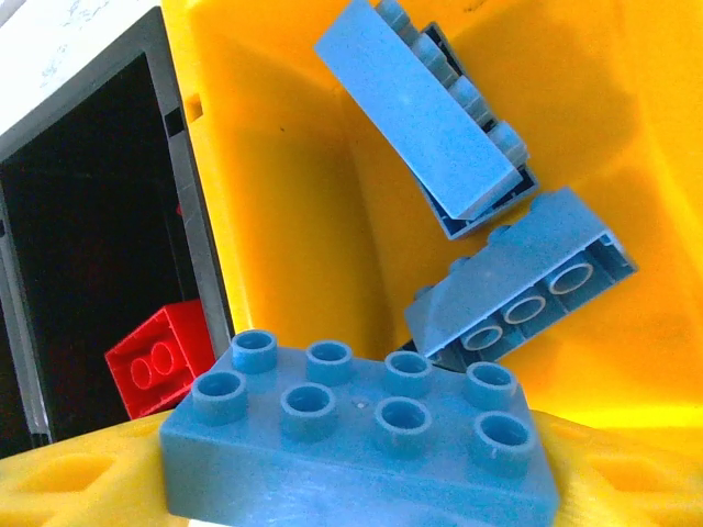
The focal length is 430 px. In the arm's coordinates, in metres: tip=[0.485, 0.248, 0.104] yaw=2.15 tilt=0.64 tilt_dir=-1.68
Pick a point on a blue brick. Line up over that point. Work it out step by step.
Blue brick: at (357, 440)
Where the gripper would land: (354, 433)
Gap right in the picture ~ 0.011 m
Gap up in the picture ~ 0.008 m
Picture right, in the arm's axes = (cos(yaw), sin(yaw)) = (cos(2.15), sin(2.15)) = (-0.547, 0.837)
Picture up, in the arm's axes = (-sin(yaw), cos(yaw)) = (-0.837, -0.547)
Move = gap right * picture right + gap up * picture up = 0.011 * (-0.547, 0.837) + 0.008 * (-0.837, -0.547) = (-0.013, 0.005) m
New position = tip + move = (0.485, 0.248) + (-0.013, 0.005) = (0.472, 0.253) m
Length of the move = sqrt((-0.013)**2 + 0.005**2) = 0.014 m
Lined up already (within 0.02 m)? 0.014 < 0.02, so yes
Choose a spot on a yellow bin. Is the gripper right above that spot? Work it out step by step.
Yellow bin: at (276, 165)
Where the gripper would land: (354, 433)
Gap right in the picture ~ -0.042 m
Gap up in the picture ~ 0.066 m
Picture right, in the arm's axes = (cos(yaw), sin(yaw)) = (cos(2.15), sin(2.15)) = (-0.547, 0.837)
Picture up, in the arm's axes = (-sin(yaw), cos(yaw)) = (-0.837, -0.547)
Move = gap right * picture right + gap up * picture up = -0.042 * (-0.547, 0.837) + 0.066 * (-0.837, -0.547) = (-0.032, -0.071) m
New position = tip + move = (0.485, 0.248) + (-0.032, -0.071) = (0.453, 0.177) m
Length of the move = sqrt((-0.032)**2 + (-0.071)**2) = 0.078 m
Lined up (within 0.02 m)? 0.078 >= 0.02, so no
